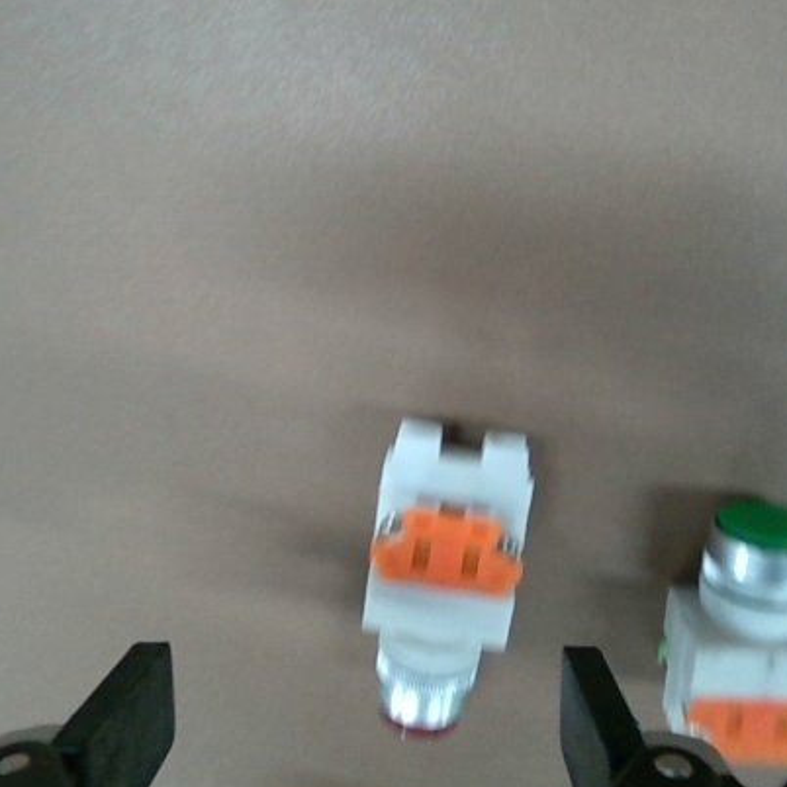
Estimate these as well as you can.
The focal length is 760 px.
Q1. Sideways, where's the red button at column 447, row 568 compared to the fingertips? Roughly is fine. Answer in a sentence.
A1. With respect to the gripper tips, the lateral displacement of the red button at column 447, row 568 is 0.02 m to the right.

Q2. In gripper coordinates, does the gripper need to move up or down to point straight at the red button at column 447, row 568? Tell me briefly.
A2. It's up.

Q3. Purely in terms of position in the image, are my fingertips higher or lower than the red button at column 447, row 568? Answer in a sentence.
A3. In the image, the fingertips appear lower than the red button at column 447, row 568.

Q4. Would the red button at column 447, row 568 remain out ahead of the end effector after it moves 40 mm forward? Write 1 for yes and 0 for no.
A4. 0

